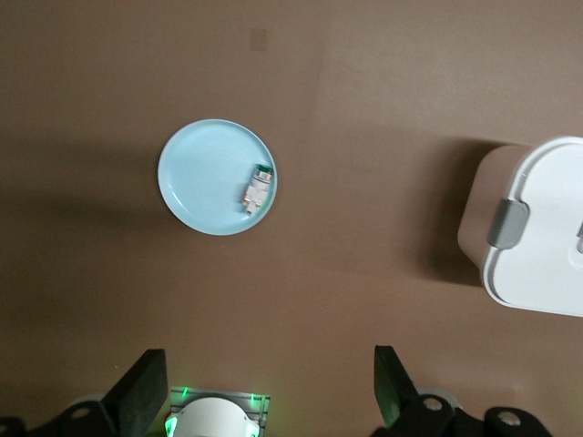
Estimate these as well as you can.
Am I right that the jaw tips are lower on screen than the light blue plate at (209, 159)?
yes

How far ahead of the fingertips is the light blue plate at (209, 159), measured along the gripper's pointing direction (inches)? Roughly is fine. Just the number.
16

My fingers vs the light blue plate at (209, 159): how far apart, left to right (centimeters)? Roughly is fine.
12 left

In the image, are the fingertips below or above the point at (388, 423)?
above

